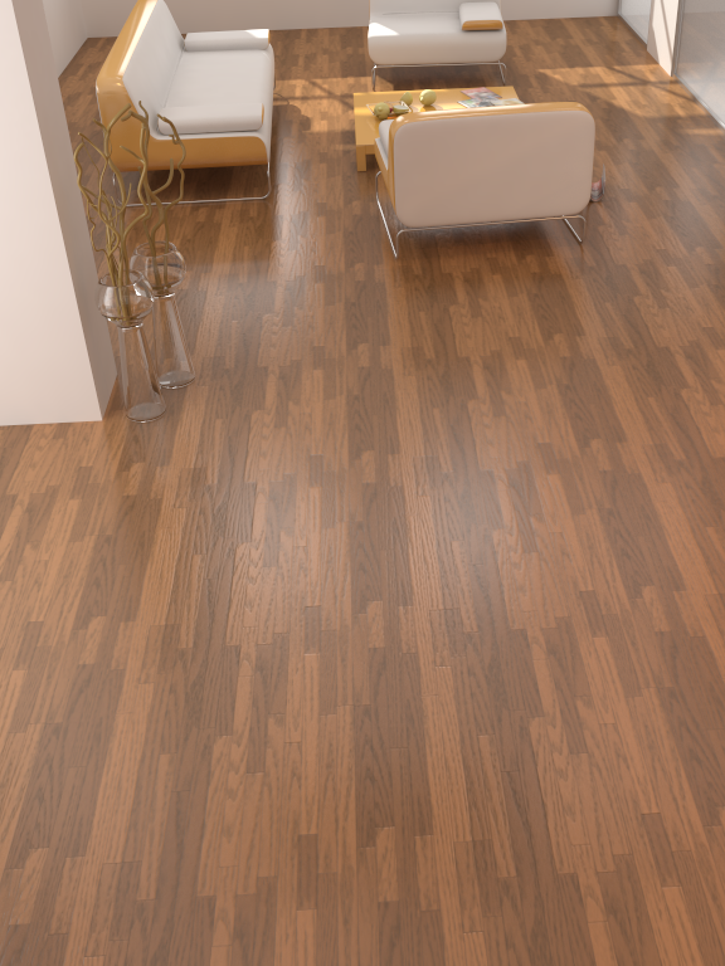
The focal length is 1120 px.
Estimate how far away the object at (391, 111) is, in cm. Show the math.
Edge pixels: (373, 114), (409, 104)
Real span ~ 22.1 cm
Apparent span = sqrt((409 - 373)**2 + (114 - 104)**2) = 37 px
Distance from the camera = focal length * real span / apparent span = 1120 * 22.1 / 37 = 669.0 cm
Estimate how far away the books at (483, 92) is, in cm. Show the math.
Edge pixels: (462, 92), (495, 92)
Real span ~ 20.3 cm
Apparent span = 495 - 462 = 33 px
Distance from the camera = focal length * real span / apparent span = 1120 * 20.3 / 33 = 689.0 cm
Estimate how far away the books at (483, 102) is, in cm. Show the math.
Edge pixels: (458, 103), (503, 100)
Real span ~ 27.0 cm
Apparent span = sqrt((503 - 458)**2 + (103 - 100)**2) = 45 px
Distance from the camera = focal length * real span / apparent span = 1120 * 27.0 / 45 = 672.0 cm
